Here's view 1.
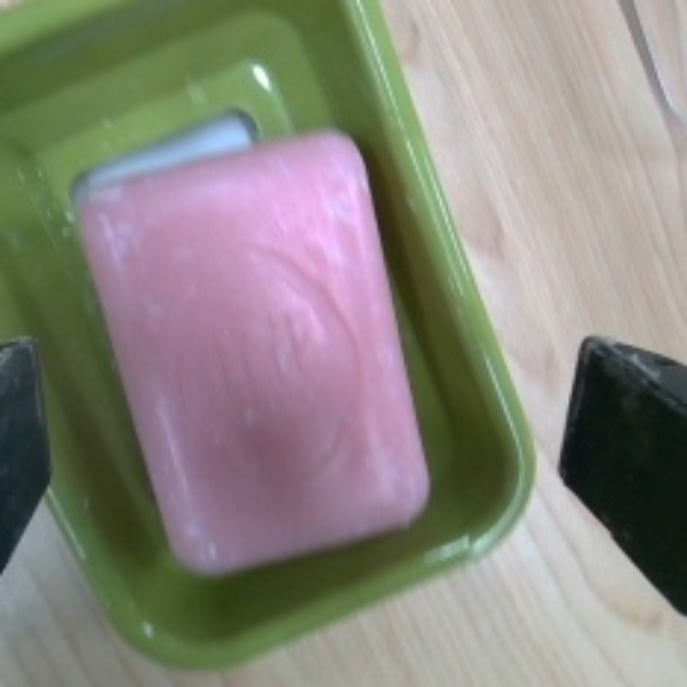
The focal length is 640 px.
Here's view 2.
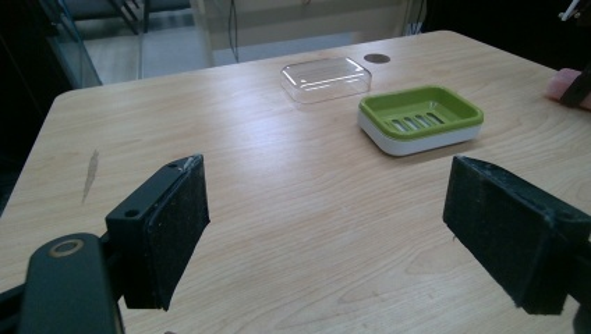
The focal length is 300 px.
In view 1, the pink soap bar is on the left.
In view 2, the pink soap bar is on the right.
